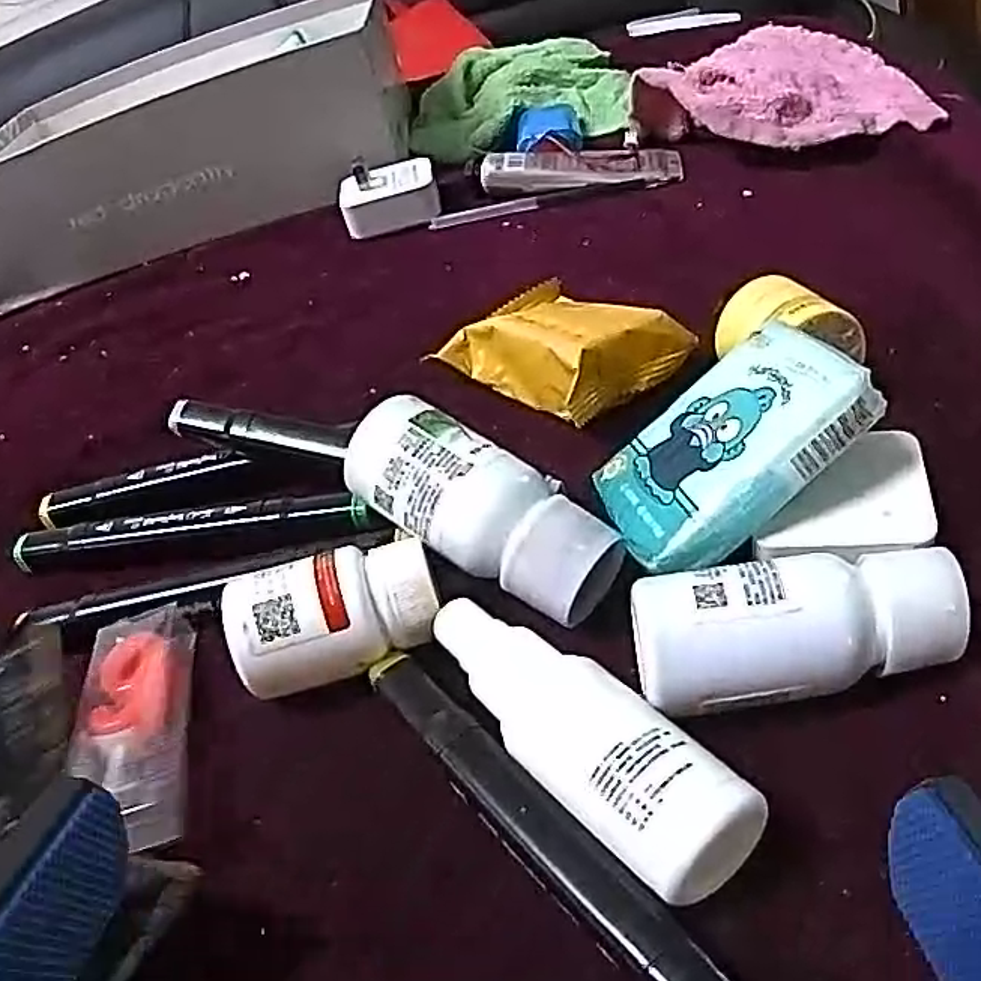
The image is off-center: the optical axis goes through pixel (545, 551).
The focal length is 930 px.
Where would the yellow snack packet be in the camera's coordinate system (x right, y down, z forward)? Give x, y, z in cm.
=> [2.4, -5.7, 29.8]
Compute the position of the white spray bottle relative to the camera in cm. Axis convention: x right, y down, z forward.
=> [2.3, 4.7, 18.9]
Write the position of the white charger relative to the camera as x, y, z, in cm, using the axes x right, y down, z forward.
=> [-6.1, -17.0, 44.4]
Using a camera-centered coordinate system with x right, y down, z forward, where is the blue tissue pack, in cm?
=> [5.9, -1.9, 22.9]
